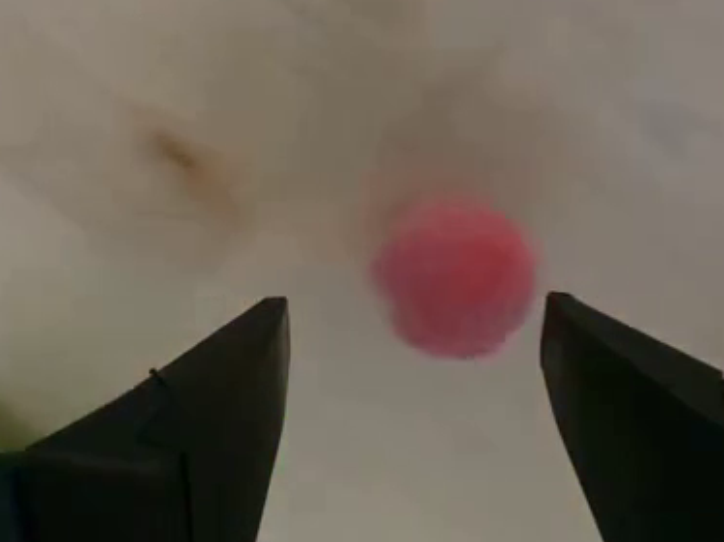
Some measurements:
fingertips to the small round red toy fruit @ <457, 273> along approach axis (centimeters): 3.2
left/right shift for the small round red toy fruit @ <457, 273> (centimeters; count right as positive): 1.3
